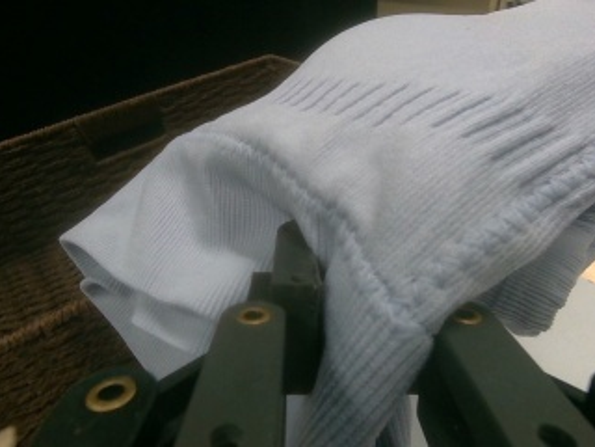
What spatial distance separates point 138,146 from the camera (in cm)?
44.0

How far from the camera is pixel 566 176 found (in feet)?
0.25

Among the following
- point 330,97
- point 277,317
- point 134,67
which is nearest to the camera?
point 277,317

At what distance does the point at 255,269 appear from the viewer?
0.364ft

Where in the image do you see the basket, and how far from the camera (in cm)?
(19, 231), 40.0 cm

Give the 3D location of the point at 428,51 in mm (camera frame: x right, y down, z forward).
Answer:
(33, -44, 102)

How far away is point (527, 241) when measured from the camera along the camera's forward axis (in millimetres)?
73

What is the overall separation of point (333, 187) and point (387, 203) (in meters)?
0.01

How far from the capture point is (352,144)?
9.2cm

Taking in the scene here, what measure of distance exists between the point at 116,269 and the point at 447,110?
0.11 metres

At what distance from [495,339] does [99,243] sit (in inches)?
5.13

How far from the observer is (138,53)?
797 mm

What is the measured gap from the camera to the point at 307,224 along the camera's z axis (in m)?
0.09

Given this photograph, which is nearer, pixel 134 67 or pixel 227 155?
pixel 227 155

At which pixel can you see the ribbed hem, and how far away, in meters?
(352, 280), 0.076 meters

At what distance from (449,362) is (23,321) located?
15.40 inches

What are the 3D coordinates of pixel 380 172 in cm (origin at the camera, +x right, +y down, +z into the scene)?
(1.7, -1.1, 8.4)

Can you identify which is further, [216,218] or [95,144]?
[95,144]

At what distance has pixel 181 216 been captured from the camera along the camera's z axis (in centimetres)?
13.2
